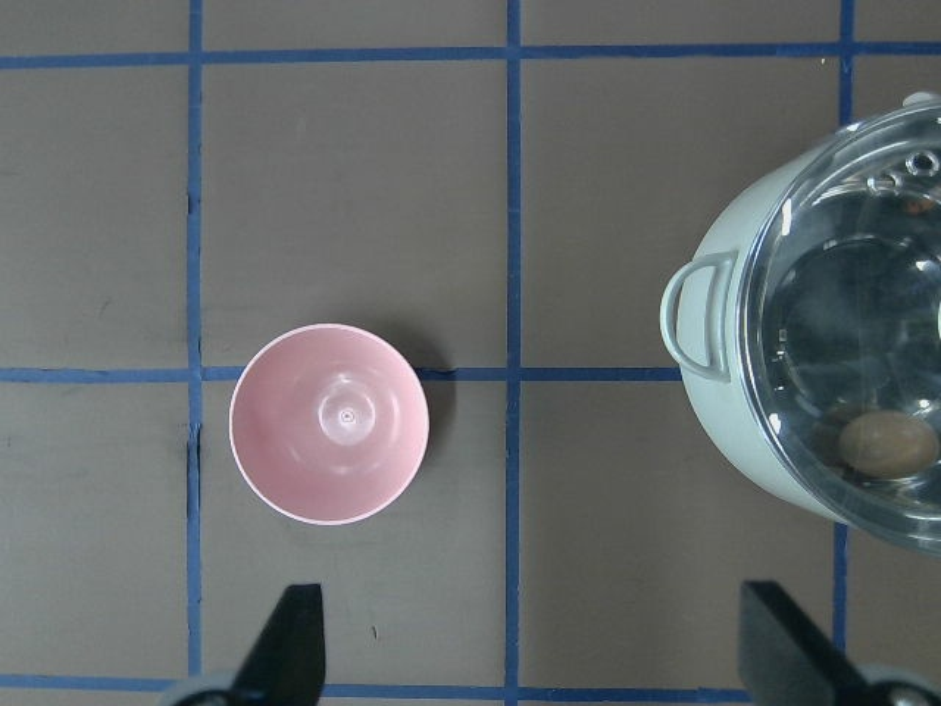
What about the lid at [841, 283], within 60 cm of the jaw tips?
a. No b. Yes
b.
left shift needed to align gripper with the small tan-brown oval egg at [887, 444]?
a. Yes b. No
b.
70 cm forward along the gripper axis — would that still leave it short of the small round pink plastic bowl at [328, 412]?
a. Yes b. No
b.
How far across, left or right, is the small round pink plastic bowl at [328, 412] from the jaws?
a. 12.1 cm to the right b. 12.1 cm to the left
b.
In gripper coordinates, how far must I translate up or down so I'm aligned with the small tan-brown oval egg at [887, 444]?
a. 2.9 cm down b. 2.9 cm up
a.
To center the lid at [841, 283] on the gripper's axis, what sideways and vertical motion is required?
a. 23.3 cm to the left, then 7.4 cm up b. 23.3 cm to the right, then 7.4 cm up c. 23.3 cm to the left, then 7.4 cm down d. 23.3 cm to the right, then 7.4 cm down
b.
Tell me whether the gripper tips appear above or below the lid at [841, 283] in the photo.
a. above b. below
b.
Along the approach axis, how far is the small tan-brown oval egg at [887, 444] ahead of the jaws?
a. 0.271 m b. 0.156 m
a.
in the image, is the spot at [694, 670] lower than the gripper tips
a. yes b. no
a.
